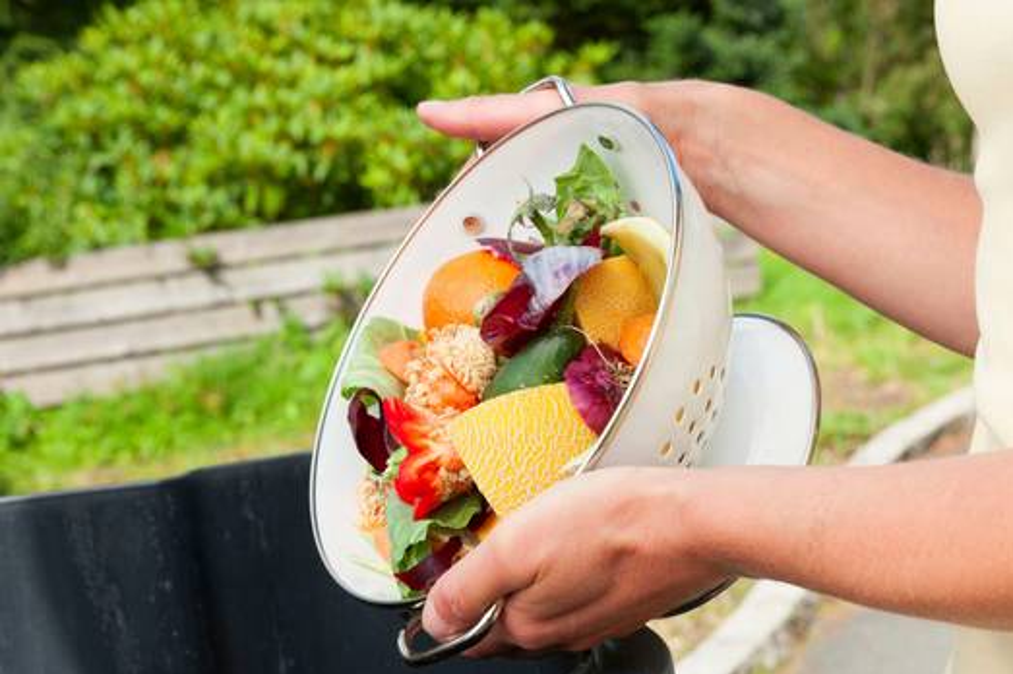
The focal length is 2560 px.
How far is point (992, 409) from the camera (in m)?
1.111
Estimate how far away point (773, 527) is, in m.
1.019
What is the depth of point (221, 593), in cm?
138.4
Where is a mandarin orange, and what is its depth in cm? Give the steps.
Pixel: (463, 287)
Endpoints: (423, 316), (504, 260)
Size in the image = √((504 − 423)² + (316 − 260)²) = 98 px
Actual size ≈ 4.8 cm
Distance from the camera = focal length × actual size ÷ size in the image = 2560 × 4.8 ÷ 98 = 125.4 cm
